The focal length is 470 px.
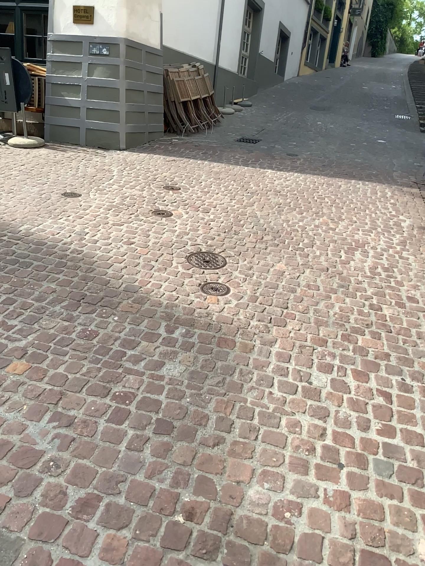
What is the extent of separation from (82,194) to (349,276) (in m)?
2.69

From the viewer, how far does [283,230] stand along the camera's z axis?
4.18m

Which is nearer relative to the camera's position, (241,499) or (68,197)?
(241,499)

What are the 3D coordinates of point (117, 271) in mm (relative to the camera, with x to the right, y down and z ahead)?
(-639, -33, 3186)

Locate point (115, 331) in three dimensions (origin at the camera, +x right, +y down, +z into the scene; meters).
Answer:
(-0.53, 0.30, 2.58)

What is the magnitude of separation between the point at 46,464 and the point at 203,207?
10.2 ft

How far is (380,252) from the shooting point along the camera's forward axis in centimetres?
389

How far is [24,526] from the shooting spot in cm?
153

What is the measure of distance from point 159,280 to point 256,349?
91 cm

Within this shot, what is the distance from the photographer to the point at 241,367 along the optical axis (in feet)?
7.89

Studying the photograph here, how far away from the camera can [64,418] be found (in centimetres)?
197

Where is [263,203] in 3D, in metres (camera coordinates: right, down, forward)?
(0.53, -0.75, 4.81)

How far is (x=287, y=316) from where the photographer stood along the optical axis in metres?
2.88

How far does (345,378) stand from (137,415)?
42.2 inches

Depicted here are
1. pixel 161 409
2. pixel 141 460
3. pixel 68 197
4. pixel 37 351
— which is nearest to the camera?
pixel 141 460

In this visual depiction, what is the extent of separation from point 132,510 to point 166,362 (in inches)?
33.7

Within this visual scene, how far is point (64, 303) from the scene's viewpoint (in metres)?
2.79

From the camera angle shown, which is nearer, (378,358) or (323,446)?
(323,446)

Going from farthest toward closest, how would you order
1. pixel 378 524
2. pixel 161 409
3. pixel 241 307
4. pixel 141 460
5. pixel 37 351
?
pixel 241 307, pixel 37 351, pixel 161 409, pixel 141 460, pixel 378 524

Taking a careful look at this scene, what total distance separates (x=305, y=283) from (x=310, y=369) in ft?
3.17

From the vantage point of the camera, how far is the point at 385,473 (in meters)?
1.87

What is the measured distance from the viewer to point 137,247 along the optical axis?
3551 mm

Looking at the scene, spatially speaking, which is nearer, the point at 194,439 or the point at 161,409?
the point at 194,439
